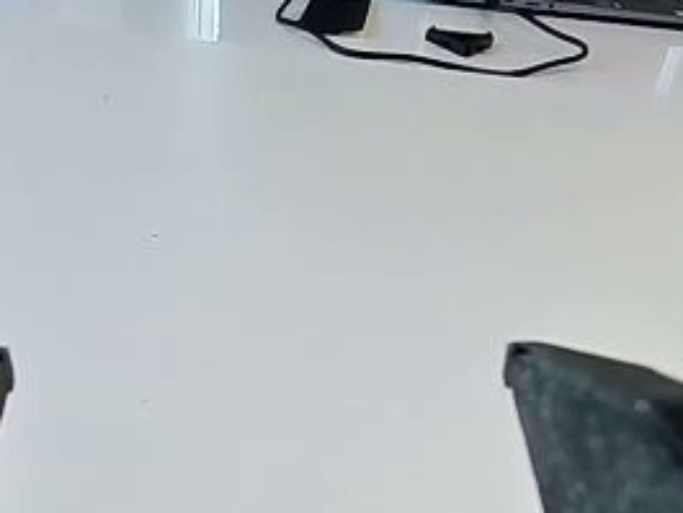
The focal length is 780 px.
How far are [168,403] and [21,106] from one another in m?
0.222

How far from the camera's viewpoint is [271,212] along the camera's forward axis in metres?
0.311

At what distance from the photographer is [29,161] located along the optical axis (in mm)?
320

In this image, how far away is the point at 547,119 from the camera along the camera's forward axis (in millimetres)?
453

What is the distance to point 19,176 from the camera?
308 mm

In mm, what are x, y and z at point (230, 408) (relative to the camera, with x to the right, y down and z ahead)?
(-30, 41, 209)

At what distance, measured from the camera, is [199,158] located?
345mm

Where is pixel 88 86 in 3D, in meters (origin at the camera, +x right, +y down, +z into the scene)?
(-0.130, -0.087, 0.403)

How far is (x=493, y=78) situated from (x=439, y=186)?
0.182 metres

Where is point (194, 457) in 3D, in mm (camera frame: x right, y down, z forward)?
(-37, 50, 190)

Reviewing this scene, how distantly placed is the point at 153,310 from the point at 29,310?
37 millimetres

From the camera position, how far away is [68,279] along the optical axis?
0.251 metres

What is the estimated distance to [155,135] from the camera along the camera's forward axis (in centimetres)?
36.2

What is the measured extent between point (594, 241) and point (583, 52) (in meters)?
0.274

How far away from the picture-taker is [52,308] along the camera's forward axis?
0.236 m

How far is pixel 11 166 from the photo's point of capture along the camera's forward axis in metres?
0.316

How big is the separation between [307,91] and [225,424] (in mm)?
276
